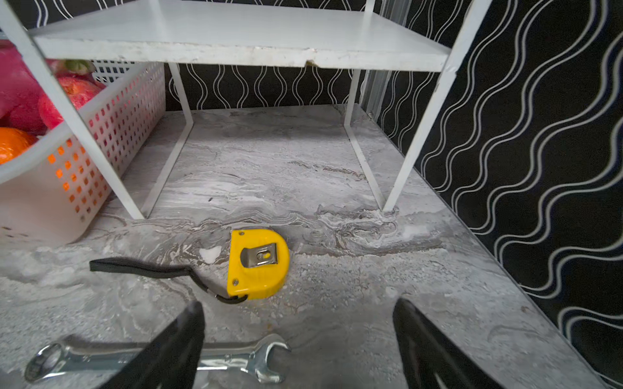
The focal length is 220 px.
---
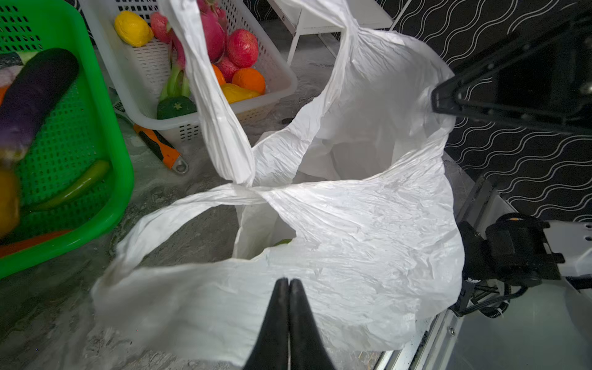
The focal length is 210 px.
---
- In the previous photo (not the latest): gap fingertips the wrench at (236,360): 10.6 centimeters
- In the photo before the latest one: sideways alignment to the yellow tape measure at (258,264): 3.4 centimeters to the left
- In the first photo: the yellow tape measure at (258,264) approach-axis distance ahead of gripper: 8.0 centimeters
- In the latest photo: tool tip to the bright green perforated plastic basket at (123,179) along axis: 14.0 centimeters
